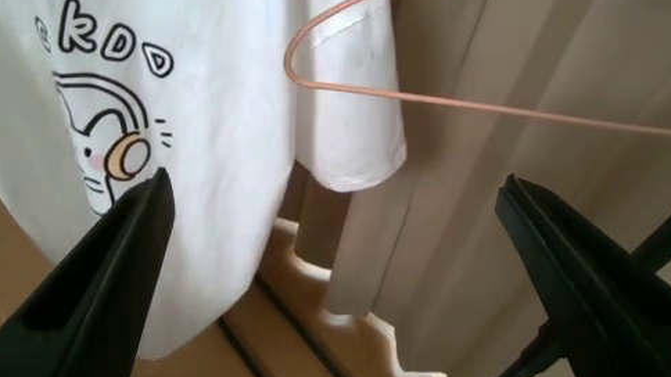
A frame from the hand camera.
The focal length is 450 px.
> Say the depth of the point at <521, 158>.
66.5 centimetres
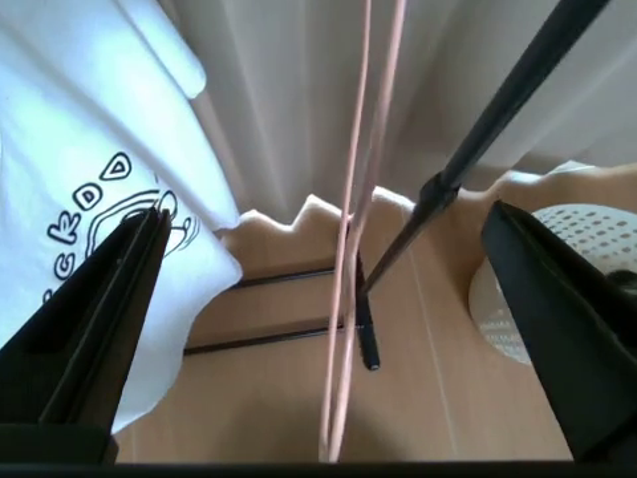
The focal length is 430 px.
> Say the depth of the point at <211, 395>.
116.2 centimetres
